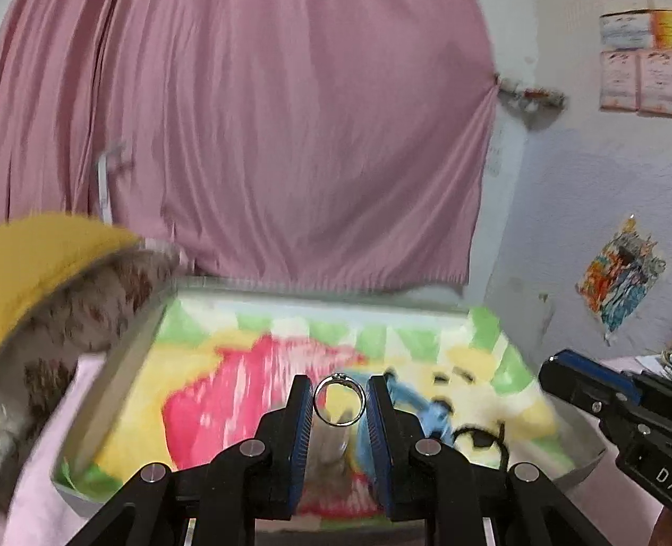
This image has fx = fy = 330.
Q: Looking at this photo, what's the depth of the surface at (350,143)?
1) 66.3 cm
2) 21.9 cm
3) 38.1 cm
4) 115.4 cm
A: 4)
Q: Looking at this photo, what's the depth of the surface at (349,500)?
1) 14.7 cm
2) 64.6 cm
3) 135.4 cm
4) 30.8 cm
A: 1)
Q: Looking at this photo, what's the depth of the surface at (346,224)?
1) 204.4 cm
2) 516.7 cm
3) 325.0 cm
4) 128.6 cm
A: 4)
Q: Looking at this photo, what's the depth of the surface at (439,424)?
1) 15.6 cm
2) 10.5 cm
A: 1)
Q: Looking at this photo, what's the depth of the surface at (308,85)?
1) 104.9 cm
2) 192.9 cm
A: 1)
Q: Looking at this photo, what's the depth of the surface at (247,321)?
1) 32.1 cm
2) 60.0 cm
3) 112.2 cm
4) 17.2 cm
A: 1)
